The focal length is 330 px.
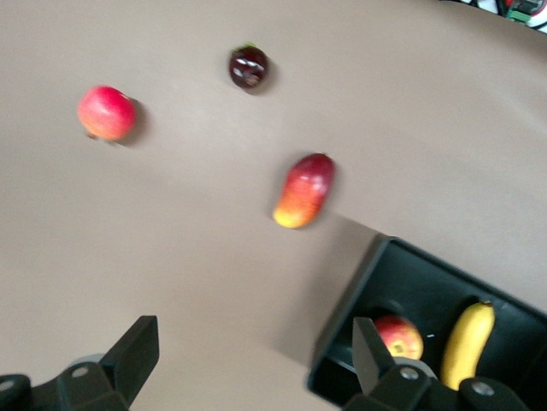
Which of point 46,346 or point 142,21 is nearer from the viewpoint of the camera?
point 142,21

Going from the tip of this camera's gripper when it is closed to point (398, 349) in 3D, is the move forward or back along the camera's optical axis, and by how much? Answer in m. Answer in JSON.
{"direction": "forward", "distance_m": 0.293}

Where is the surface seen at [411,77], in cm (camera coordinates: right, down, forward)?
(20.2, -19.7, 49.3)

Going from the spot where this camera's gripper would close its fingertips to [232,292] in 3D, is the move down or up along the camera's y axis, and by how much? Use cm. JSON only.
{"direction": "down", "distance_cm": 7.7}

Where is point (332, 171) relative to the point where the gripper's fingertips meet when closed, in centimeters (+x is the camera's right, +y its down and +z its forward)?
(9.2, -11.6, 31.6)

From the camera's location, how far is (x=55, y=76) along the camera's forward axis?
0.57 meters

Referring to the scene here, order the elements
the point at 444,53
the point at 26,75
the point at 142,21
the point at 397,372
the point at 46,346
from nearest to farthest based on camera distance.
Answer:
the point at 397,372 → the point at 444,53 → the point at 142,21 → the point at 26,75 → the point at 46,346

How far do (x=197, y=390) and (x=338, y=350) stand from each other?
261 millimetres

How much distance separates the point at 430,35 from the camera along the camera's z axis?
0.48m

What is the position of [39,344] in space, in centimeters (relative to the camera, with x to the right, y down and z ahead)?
(-44.3, 25.3, 61.5)

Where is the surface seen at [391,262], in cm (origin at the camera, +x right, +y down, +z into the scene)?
(18.1, 8.3, 51.7)

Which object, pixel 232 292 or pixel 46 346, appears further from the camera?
pixel 46 346

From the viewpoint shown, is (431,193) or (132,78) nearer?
(431,193)

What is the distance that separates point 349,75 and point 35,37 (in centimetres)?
53.8

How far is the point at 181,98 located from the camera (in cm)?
54.2

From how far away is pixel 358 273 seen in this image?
51.8cm

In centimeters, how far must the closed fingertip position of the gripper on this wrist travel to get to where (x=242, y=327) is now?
42.1

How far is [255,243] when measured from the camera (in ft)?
1.79

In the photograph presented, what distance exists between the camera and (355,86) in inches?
19.84

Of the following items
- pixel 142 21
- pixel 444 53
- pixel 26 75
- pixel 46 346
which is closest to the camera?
pixel 444 53

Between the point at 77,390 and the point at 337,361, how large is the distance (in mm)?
512

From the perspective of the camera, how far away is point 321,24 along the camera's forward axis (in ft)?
1.65

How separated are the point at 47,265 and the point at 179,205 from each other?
0.927 feet

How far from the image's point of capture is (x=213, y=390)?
0.57 metres

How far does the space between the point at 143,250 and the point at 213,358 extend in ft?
0.73

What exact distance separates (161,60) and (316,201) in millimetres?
346

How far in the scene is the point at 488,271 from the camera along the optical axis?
0.50 m
